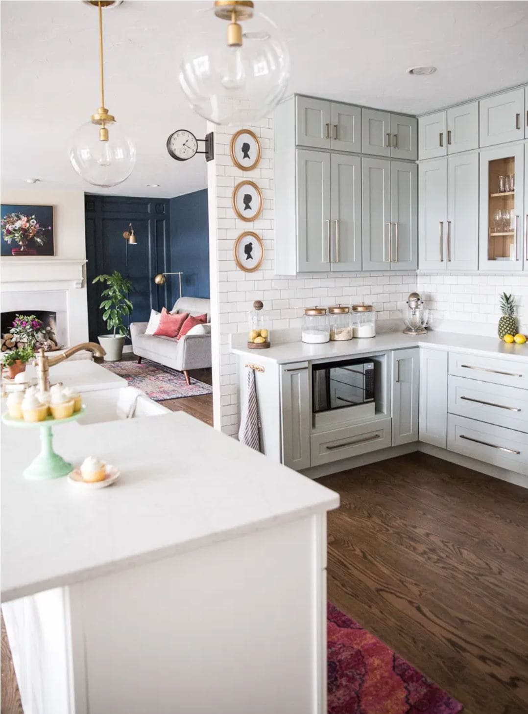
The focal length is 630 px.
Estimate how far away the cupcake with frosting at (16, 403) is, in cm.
188.1
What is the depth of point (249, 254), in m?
4.555
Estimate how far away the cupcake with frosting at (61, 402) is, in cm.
186.3
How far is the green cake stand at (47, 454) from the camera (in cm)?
193.4
